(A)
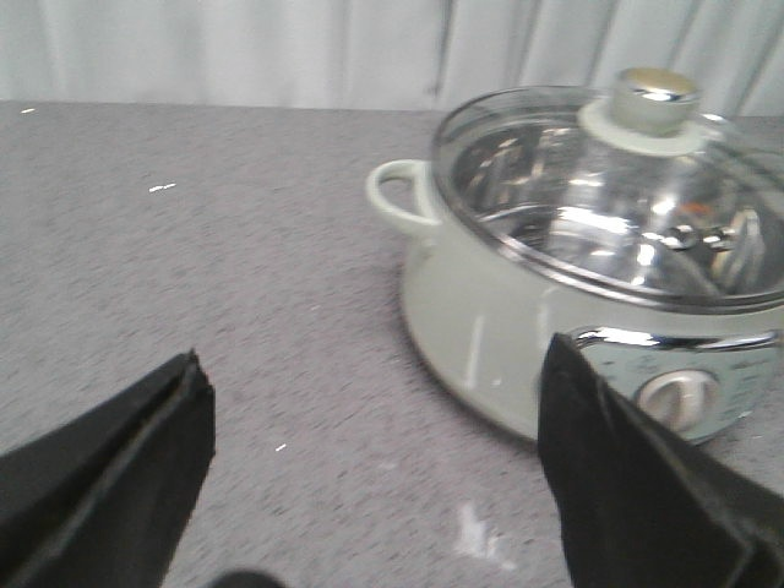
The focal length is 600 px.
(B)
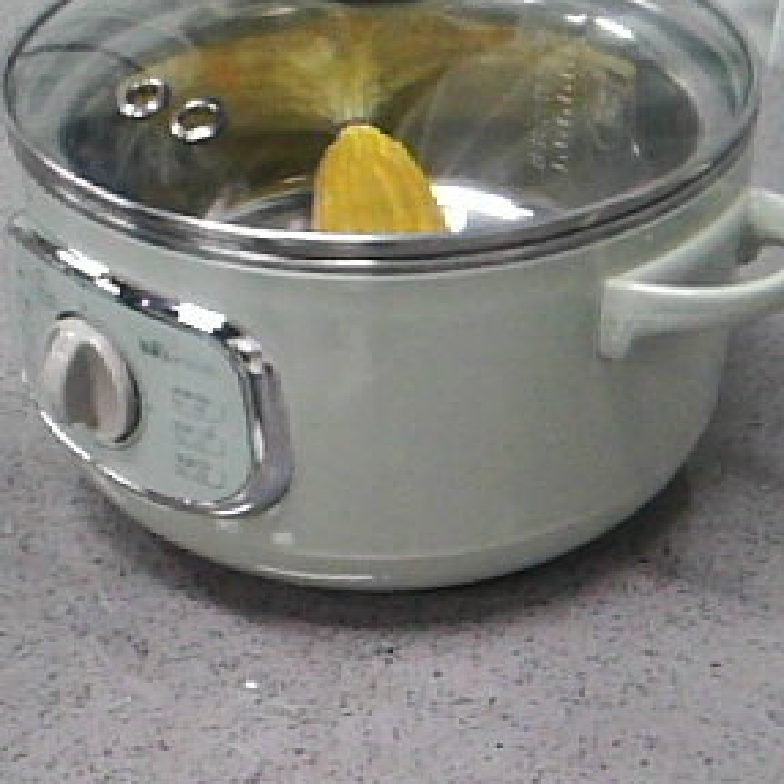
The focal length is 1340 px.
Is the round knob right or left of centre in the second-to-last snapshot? Right
